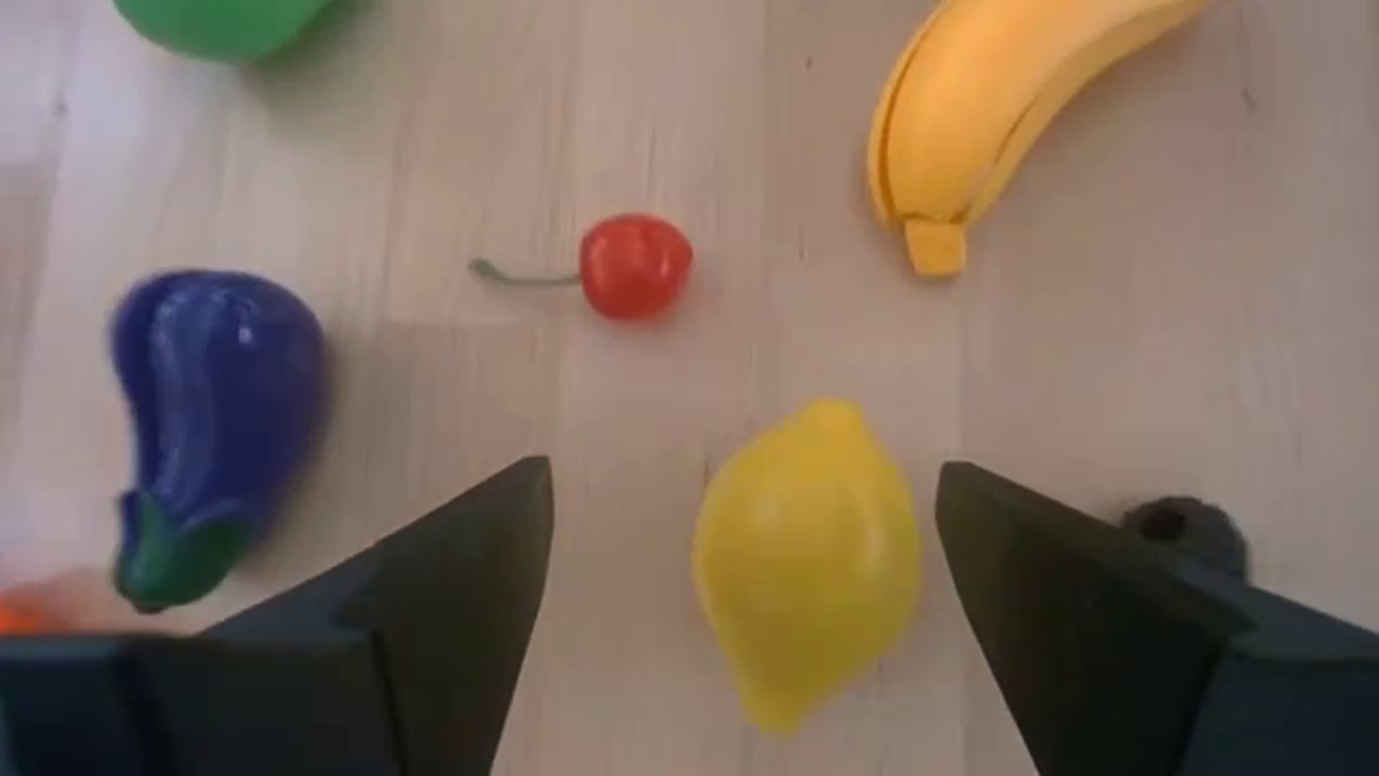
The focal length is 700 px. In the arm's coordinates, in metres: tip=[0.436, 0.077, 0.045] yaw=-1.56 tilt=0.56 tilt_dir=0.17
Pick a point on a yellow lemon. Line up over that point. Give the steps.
Yellow lemon: pixel (806, 537)
Going straight down, the gripper lands at: (755, 506)
Error right in the image ≈ 0.009 m
Error up in the image ≈ -0.005 m
Image right, in the arm's axes = (cos(yaw), sin(yaw)) = (cos(-1.56), sin(-1.56)) = (0.011, -1.000)
Image up, in the arm's axes = (-sin(yaw), cos(yaw)) = (1.000, 0.011)
Move = error right × image right + error up × image up = 0.009 × (0.011, -1.000) + (-0.005) × (1.000, 0.011) = (-0.005, -0.009) m
New position = tip + move = (0.436, 0.077) + (-0.005, -0.009) = (0.431, 0.068) m
Distance to move = √((-0.005)² + (-0.009)²) = 0.010 m
Already lined up (within 0.02 m)? 0.010 < 0.02, so yes
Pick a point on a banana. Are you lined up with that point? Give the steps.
Banana: pixel (1003, 57)
Going straight down, the gripper lands at: (755, 506)
Error right in the image ≈ 0.051 m
Error up in the image ≈ 0.088 m
Image right, in the arm's axes = (cos(yaw), sin(yaw)) = (cos(-1.56), sin(-1.56)) = (0.011, -1.000)
Image up, in the arm's axes = (-sin(yaw), cos(yaw)) = (1.000, 0.011)
Move = error right × image right + error up × image up = 0.051 × (0.011, -1.000) + 0.088 × (1.000, 0.011) = (0.089, -0.050) m
New position = tip + move = (0.436, 0.077) + (0.089, -0.050) = (0.525, 0.027) m
Distance to move = √(0.089² + (-0.050)²) = 0.102 m
Lined up (within 0.02 m)? 0.102 ≥ 0.02, so no
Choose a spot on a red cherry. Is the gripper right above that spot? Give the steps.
Red cherry: pixel (634, 248)
Going straight down, the gripper lands at: (755, 506)
Error right in the image ≈ -0.025 m
Error up in the image ≈ 0.054 m
Image right, in the arm's axes = (cos(yaw), sin(yaw)) = (cos(-1.56), sin(-1.56)) = (0.011, -1.000)
Image up, in the arm's axes = (-sin(yaw), cos(yaw)) = (1.000, 0.011)
Move = error right × image right + error up × image up = -0.025 × (0.011, -1.000) + 0.054 × (1.000, 0.011) = (0.054, 0.026) m
New position = tip + move = (0.436, 0.077) + (0.054, 0.026) = (0.490, 0.103) m
Distance to move = √(0.054² + 0.026²) = 0.060 m
Lined up (within 0.02 m)? 0.060 ≥ 0.02, so no
